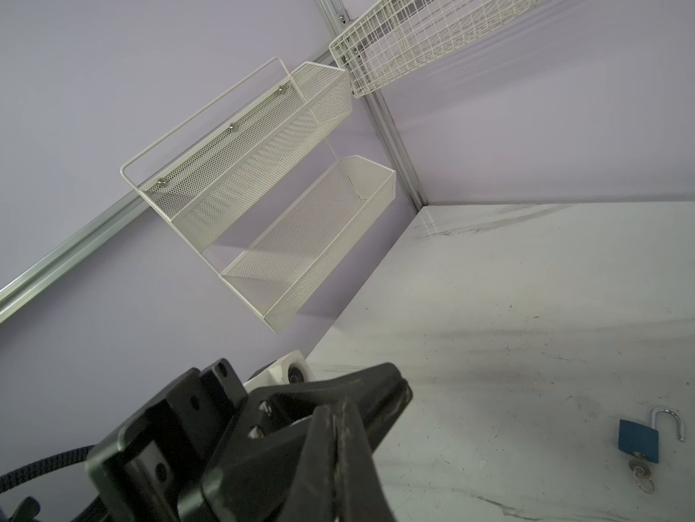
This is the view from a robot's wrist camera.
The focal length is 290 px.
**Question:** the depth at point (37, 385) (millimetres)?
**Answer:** Roughly 382 mm

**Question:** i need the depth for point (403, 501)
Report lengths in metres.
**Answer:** Roughly 0.342 m

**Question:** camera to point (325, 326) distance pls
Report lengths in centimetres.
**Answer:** Roughly 65.5 cm

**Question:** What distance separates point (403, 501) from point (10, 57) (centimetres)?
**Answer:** Roughly 67.3 cm

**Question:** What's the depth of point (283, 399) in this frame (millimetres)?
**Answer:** Roughly 143 mm

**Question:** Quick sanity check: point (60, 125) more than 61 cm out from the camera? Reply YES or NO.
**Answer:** NO

